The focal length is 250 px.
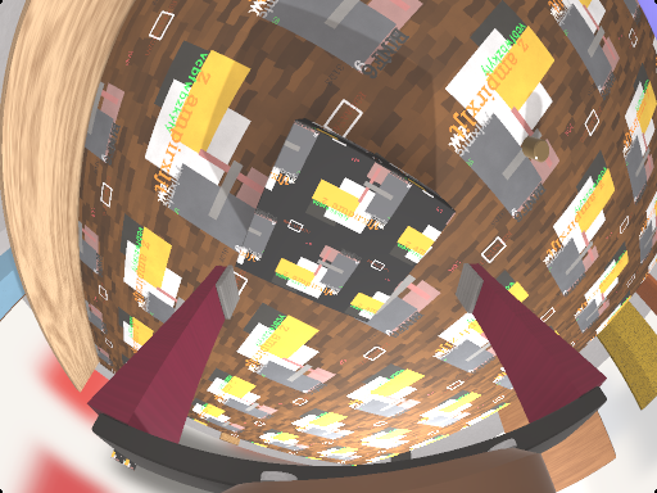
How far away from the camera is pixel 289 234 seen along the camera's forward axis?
22.3cm

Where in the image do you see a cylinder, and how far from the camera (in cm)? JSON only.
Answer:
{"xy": [535, 148], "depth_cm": 19.2}

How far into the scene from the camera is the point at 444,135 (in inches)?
8.76

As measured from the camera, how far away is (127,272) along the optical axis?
33.9 cm

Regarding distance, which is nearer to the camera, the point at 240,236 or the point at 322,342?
the point at 240,236

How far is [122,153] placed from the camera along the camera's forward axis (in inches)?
9.42

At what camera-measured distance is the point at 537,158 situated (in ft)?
0.65

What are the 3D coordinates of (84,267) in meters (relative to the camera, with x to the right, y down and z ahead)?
(-0.500, 0.043, 0.347)

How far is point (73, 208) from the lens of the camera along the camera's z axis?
0.28 metres

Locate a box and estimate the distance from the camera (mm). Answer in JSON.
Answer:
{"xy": [339, 222], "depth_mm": 215}

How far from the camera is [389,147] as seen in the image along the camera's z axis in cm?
23.4

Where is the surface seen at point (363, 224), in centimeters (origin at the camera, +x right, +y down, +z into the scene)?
(3.0, -1.9, 21.5)

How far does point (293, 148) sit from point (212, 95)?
125mm

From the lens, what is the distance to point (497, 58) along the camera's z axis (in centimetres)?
17.1

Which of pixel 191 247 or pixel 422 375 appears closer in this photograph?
pixel 191 247

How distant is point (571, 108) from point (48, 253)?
2.639 feet

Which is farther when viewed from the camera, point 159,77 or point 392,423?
point 392,423

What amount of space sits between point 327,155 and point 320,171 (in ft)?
0.04

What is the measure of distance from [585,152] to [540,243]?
0.15 m
